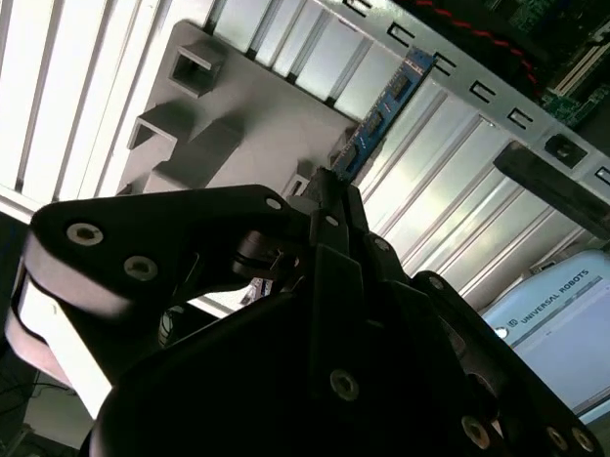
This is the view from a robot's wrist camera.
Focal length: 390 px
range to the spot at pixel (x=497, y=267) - 41.0 cm
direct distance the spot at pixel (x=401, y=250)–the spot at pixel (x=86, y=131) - 34.0 cm
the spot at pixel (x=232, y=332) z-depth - 7.4 cm
